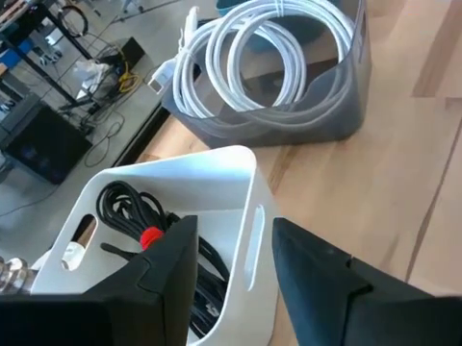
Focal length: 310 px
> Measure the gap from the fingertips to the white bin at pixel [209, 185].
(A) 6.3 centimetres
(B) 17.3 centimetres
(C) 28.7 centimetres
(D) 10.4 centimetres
(B) 17.3 centimetres
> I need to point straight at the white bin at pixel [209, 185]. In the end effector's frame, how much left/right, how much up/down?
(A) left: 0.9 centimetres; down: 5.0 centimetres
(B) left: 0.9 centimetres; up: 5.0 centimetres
(A) left: 0.9 centimetres; down: 5.0 centimetres
